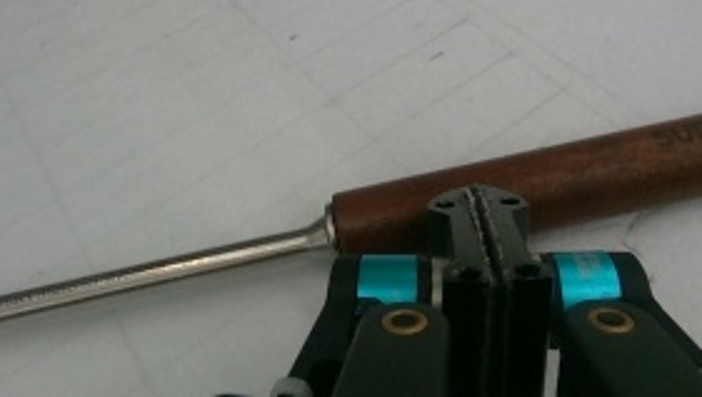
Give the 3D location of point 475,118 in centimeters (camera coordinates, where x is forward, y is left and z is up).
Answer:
(13.4, -3.1, 2.0)

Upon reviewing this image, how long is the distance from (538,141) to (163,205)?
91 millimetres

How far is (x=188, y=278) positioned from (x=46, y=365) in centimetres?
3.2

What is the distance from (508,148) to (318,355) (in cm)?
7.5

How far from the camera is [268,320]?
11.3 cm

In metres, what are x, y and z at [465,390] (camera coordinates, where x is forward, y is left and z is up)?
(0.074, -0.016, -0.027)

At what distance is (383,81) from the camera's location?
0.147 metres

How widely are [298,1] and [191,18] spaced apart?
0.034 meters

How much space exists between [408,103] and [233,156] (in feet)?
0.152

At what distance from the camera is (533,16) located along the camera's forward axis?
0.497 feet

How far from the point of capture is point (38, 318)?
0.409ft

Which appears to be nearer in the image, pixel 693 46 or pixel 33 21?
pixel 693 46

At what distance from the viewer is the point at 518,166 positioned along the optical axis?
0.096 m

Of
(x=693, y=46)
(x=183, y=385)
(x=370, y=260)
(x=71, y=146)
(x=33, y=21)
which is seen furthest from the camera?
(x=33, y=21)

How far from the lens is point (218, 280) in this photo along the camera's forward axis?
0.397ft

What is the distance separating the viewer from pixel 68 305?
0.125 metres

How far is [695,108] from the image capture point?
4.84 inches

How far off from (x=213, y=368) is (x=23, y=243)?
6.2cm

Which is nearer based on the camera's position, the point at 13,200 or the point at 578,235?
the point at 578,235

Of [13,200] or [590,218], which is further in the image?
[13,200]

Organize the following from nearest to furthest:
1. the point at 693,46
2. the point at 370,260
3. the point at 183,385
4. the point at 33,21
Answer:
the point at 370,260, the point at 183,385, the point at 693,46, the point at 33,21

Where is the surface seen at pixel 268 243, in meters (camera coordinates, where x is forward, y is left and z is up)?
(0.120, 0.017, -0.010)

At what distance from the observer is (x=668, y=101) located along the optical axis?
0.413ft
